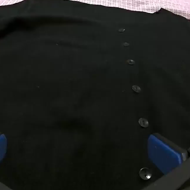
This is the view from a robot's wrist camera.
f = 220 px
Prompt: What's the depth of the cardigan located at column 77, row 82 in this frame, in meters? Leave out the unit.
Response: 0.27

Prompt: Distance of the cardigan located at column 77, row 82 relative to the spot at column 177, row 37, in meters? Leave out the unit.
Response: 0.26

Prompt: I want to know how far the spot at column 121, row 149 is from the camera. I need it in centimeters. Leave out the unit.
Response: 21

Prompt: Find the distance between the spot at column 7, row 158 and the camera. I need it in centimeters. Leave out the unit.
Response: 18

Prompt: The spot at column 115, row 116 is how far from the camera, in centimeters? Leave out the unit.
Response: 24

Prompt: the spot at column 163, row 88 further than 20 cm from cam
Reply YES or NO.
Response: YES

